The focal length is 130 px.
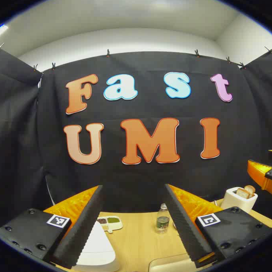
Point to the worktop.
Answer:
(140, 241)

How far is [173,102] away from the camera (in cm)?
72.8

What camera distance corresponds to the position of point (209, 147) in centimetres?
63.9

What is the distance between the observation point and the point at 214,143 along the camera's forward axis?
63.1 centimetres

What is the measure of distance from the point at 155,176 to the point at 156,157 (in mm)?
135

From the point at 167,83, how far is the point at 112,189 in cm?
85.4

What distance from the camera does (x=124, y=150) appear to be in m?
0.745

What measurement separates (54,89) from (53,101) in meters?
0.133

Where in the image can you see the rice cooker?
[98, 245]

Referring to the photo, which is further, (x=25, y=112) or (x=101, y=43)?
(x=101, y=43)

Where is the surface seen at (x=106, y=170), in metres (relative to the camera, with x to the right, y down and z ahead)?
(-0.184, 0.247, 0.756)

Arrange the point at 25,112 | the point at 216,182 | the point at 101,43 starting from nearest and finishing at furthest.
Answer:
the point at 216,182 < the point at 25,112 < the point at 101,43

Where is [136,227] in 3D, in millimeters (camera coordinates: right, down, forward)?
(7, 549, 512)

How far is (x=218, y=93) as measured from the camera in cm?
66.6

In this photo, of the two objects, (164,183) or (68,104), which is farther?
(68,104)

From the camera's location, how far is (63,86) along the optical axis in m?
0.856

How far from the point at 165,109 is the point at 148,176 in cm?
47.2

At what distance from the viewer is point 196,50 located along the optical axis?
773 millimetres

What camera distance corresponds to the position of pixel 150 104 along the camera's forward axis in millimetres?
744
